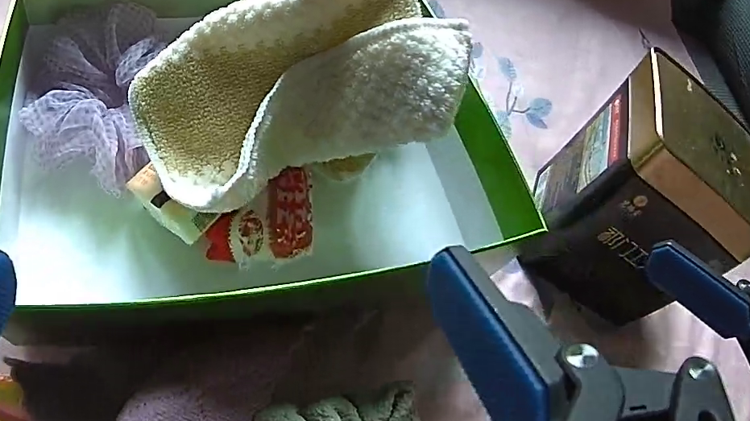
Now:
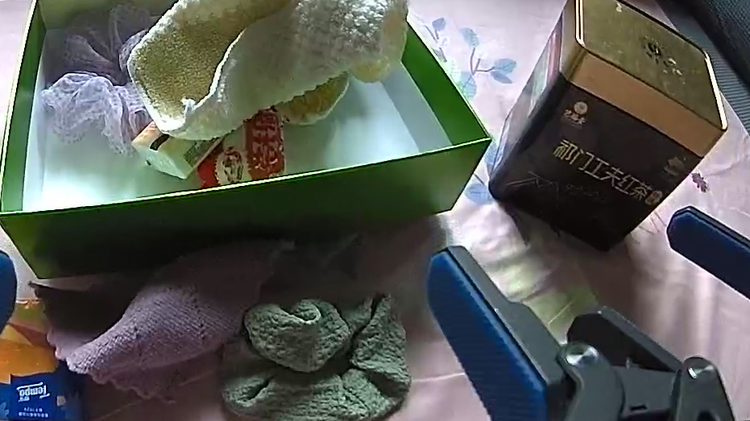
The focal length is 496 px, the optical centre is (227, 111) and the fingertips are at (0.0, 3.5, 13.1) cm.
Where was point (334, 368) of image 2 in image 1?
out of view
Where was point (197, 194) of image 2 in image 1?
[214, 297]
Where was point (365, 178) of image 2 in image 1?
[410, 276]
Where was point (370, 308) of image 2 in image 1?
[391, 406]
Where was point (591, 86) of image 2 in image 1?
[657, 182]
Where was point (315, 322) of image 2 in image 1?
out of view
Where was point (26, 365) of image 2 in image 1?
out of view
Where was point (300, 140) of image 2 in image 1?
[331, 206]
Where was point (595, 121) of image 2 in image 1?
[650, 216]
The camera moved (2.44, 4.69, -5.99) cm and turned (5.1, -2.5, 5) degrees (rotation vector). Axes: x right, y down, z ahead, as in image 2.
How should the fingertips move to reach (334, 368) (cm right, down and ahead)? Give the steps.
Match in image 1: out of view, so can't triangulate
Estimated depth ≈ 23.3 cm
Right of the camera ≈ 5.7 cm
Down from the camera ≈ 13.7 cm
Offset = (right, down, depth) - fingertips = (5.7, 13.7, 23.3) - (0.0, 3.5, 13.1) = (5.7, 10.2, 10.2) cm
Between the fingers? no
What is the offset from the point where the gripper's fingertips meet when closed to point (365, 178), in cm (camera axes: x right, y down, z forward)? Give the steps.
Match in image 1: (410, 276)
Lens distortion: too large to triangulate
Estimated depth ≈ 24.8 cm
Right of the camera ≈ 7.1 cm
Down from the camera ≈ 3.5 cm
Offset = (right, down, depth) - fingertips = (7.1, 3.5, 24.8) - (0.0, 3.5, 13.1) = (7.1, 0.0, 11.7) cm
Between the fingers? no
